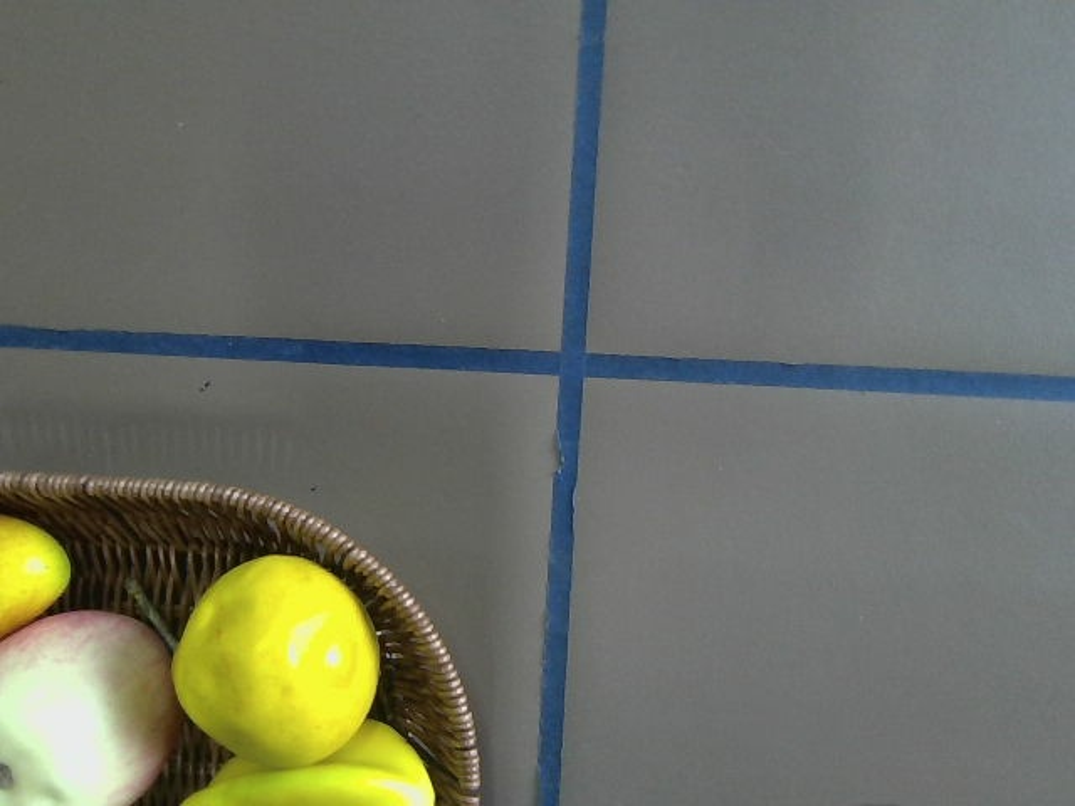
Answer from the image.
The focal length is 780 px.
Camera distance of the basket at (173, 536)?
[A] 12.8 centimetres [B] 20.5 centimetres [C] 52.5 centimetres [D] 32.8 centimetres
D
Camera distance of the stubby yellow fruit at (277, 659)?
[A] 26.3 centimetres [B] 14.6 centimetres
A
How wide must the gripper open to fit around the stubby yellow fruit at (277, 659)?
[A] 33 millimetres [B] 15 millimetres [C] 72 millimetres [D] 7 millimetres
C
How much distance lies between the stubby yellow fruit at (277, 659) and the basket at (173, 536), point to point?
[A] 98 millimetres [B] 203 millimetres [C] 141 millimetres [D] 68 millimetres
A
